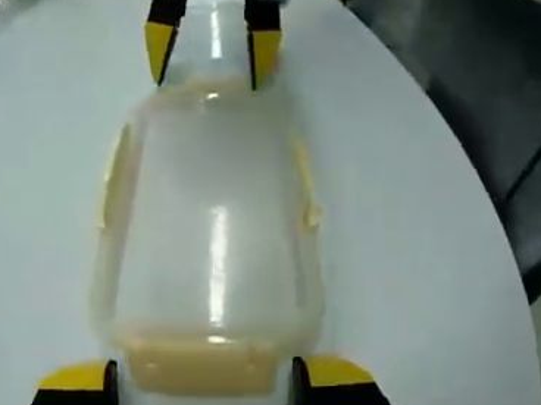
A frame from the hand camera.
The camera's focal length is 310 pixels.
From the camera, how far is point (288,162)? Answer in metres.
0.199 metres from the camera.

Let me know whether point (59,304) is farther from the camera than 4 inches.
Yes.

